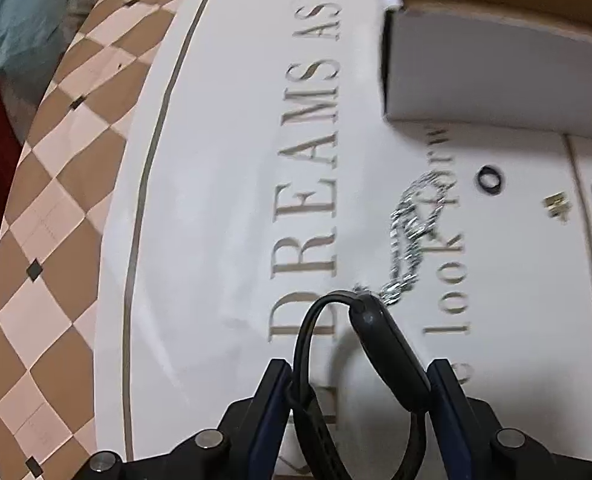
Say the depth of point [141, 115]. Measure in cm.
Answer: 20.7 centimetres
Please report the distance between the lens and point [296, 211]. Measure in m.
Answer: 0.168 metres
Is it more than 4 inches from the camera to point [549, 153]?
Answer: yes
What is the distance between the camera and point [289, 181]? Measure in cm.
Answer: 17.3 centimetres
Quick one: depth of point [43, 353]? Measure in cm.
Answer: 17.0 centimetres
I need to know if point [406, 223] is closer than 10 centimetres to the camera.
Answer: no
